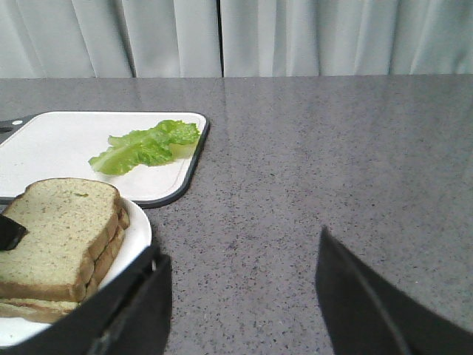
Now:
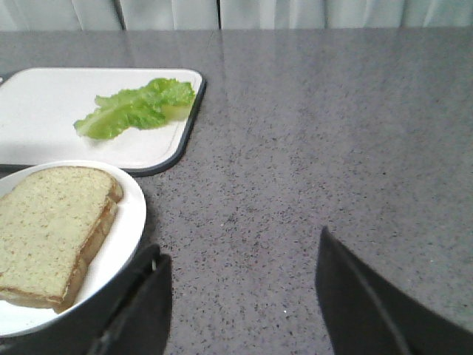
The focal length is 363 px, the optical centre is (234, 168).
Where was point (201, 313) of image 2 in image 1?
[203, 330]
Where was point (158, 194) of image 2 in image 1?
[164, 223]
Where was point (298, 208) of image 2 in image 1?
[293, 235]
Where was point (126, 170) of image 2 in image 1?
[135, 202]
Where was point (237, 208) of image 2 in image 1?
[237, 236]
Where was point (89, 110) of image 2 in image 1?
[102, 149]
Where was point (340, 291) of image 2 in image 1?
on the gripper
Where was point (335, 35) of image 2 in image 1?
[327, 82]
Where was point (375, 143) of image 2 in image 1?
[364, 178]
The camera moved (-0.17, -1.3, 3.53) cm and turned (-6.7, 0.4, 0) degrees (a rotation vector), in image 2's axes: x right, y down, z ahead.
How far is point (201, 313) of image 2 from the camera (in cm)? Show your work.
Match in image 1: (203, 330)
Lens distortion: small
Without the rotation = (203, 330) rotated by (6.7, -0.4, 0) degrees = (202, 281)
Parallax in y = 281 - 313 = -32 px
Pixels from centre = 281 - 168 = 113 px
Depth = (focal length × move down - pixels from centre × move ahead) / parallax = (363 × (-1.3) - 113 × 3.53) / (-32) = (-471.9 - 398.89) / (-32) = -870.79 / (-32) = 27.2 cm
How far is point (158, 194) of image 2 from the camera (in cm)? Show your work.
Match in image 1: (164, 223)
Lens distortion: small
Without the rotation = (164, 223) rotated by (6.7, -0.4, 0) degrees = (162, 180)
Parallax in y = 180 - 194 = -14 px
Pixels from centre = 180 - 168 = 12 px
Depth = (focal length × move down - pixels from centre × move ahead) / parallax = (363 × (-1.3) - 12 × 3.53) / (-14) = (-471.9 - 42.36) / (-14) = -514.26 / (-14) = 36.7 cm
